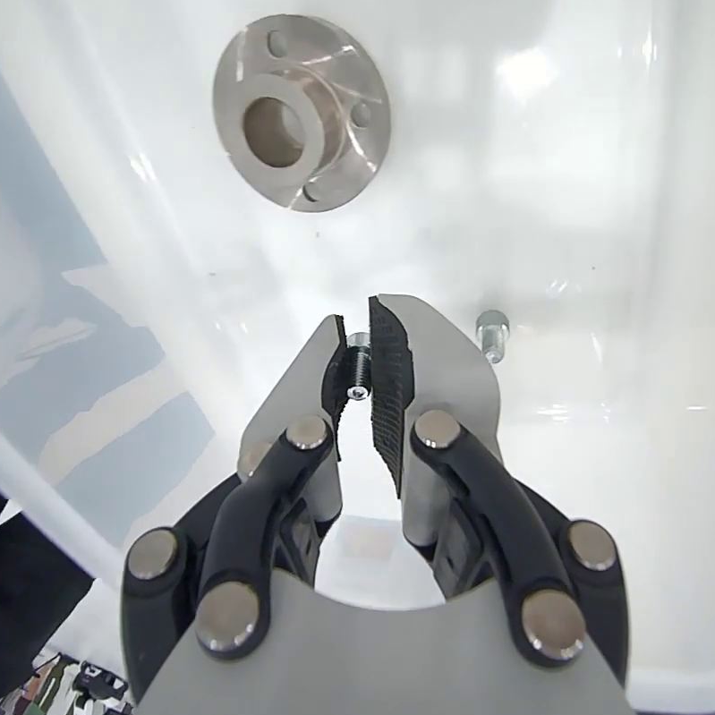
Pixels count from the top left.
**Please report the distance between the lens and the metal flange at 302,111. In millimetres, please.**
About 111 millimetres from the camera.

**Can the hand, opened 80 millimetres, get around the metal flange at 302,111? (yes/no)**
yes

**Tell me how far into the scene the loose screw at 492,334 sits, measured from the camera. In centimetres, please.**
Close to 15.7 centimetres.

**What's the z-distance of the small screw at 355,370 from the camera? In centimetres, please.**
The small screw at 355,370 sits about 12.0 centimetres away.

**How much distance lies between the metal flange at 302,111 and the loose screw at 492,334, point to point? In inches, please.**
I get 3.8 inches.

